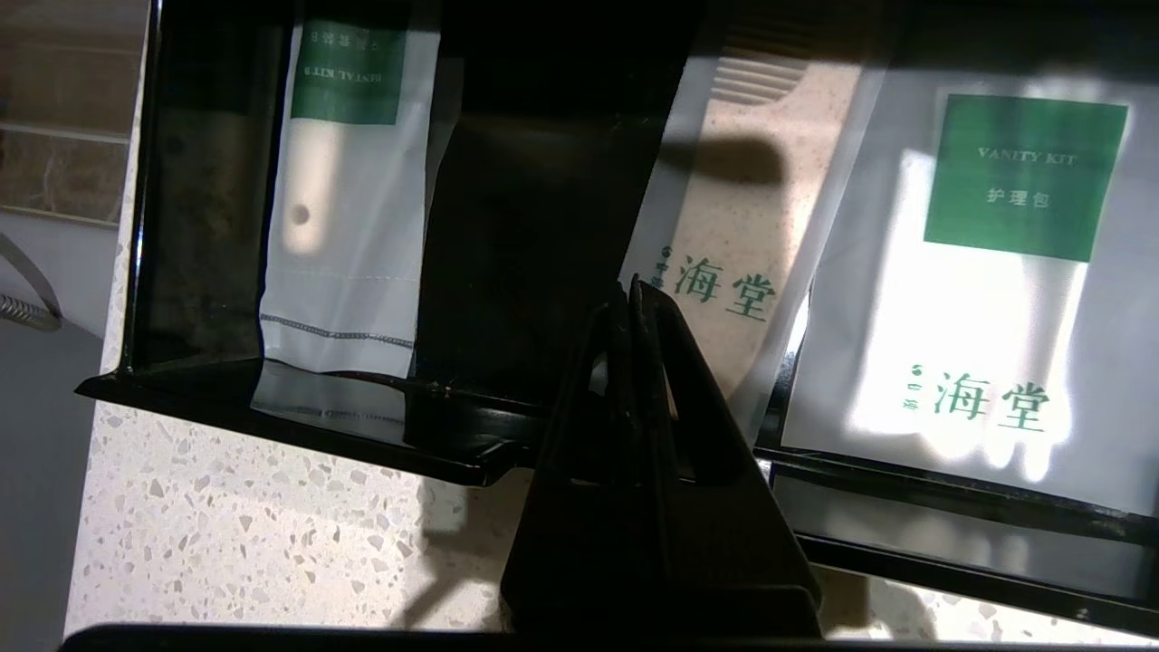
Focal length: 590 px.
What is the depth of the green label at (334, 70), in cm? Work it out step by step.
True size: about 2.5 cm
Edges: (297, 67), (401, 78)
Apparent size = sqrt((401 - 297)^2 + (78 - 67)^2) = 105 px
Depth = focal length * true size / apparent size = 590 * 2.5 / 105 = 14.0 cm
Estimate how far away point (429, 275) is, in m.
0.15
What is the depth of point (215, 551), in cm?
17.0
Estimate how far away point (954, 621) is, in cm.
13.1
